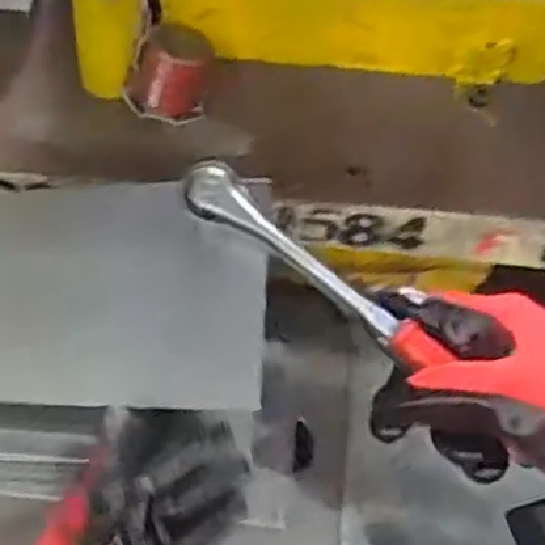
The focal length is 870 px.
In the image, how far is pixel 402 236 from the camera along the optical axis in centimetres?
54.2

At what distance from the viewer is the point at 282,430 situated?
0.582m

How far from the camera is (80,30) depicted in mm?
503

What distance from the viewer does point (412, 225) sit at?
0.535m

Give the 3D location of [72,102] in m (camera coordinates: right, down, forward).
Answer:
(-0.125, -0.105, 0.539)

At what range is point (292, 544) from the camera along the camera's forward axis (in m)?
0.545

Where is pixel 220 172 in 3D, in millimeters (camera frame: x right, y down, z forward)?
(-27, -49, 444)

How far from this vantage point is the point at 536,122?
1.857 feet

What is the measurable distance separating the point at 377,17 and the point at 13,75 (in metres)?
0.223

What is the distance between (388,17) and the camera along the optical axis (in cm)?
55.0

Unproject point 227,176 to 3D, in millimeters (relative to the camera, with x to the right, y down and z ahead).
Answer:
(-24, -47, 444)

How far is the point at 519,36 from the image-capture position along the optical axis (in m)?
0.553

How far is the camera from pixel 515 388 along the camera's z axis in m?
0.383

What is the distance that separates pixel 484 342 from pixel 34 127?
0.994 feet
